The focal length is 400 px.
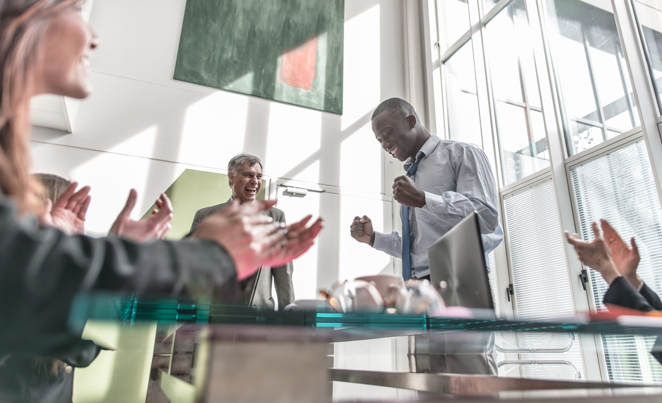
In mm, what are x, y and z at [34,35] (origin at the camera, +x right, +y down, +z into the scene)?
(-367, -206, 494)

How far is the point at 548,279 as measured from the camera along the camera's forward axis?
10.2 feet

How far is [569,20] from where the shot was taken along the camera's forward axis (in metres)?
3.37

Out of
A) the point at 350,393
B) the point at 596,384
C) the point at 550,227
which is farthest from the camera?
the point at 550,227

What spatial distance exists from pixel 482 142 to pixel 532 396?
380 cm

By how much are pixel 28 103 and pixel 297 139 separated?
3.78 metres

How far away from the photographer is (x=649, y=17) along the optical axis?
278 cm

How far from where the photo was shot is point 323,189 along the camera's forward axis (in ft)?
13.6

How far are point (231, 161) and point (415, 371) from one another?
178 centimetres

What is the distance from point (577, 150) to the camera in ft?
10.3

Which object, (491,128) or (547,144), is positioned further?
(491,128)

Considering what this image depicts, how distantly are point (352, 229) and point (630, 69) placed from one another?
2.33 metres

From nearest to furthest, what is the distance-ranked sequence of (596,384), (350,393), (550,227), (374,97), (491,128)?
(596,384) → (350,393) → (550,227) → (491,128) → (374,97)

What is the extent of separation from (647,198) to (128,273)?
3.10m

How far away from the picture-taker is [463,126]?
4348 mm

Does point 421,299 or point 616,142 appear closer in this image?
point 421,299

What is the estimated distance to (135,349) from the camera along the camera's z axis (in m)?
2.36

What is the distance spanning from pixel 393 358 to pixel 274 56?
3440 mm

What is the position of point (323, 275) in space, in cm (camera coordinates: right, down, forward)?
(-8, 71, 387)

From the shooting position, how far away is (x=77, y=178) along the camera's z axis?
326 cm

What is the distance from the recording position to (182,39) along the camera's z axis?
4.06 meters

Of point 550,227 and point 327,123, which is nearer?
point 550,227

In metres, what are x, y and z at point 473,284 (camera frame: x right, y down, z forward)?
(0.30, 0.17, 0.84)
